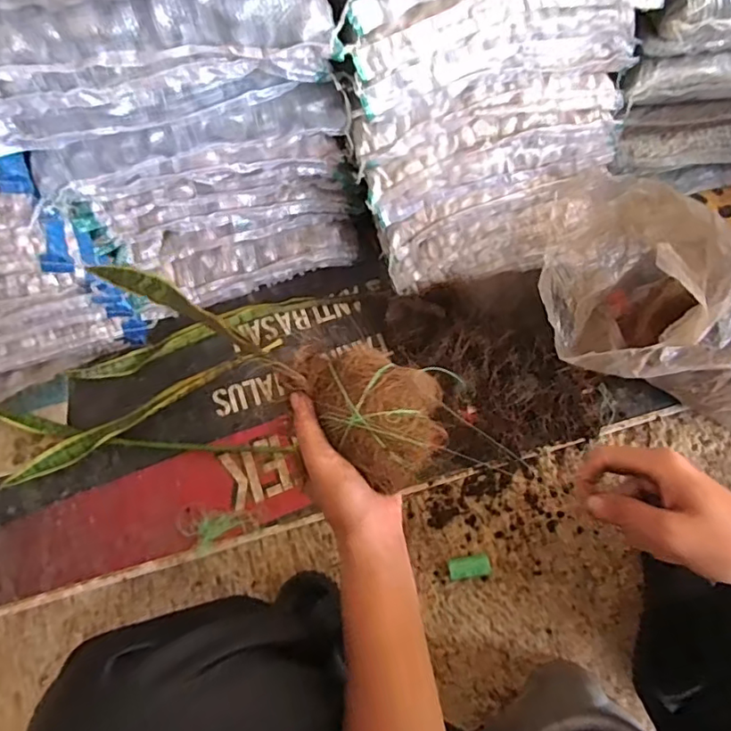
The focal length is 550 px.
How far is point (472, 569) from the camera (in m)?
0.680
